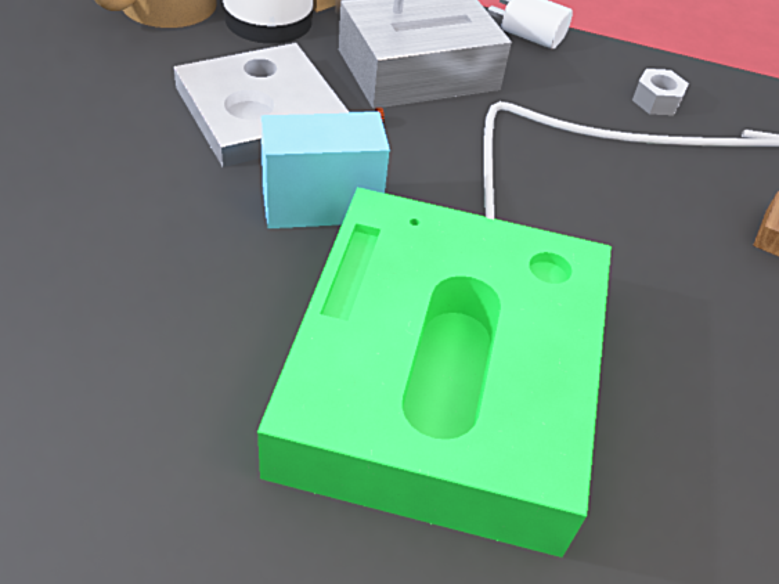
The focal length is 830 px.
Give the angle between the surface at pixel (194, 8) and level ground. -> About 86 degrees
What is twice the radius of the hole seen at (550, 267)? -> About 2 cm
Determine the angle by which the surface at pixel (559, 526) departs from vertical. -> About 0 degrees
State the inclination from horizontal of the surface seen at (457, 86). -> About 90 degrees
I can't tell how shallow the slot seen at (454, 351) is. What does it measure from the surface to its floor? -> About 3 cm
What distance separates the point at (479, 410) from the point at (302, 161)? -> About 18 cm
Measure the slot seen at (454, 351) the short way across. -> About 4 cm
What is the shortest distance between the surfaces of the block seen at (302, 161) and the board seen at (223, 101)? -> About 3 cm
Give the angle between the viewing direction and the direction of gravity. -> About 42 degrees
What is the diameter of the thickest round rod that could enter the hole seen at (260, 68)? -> About 2 cm
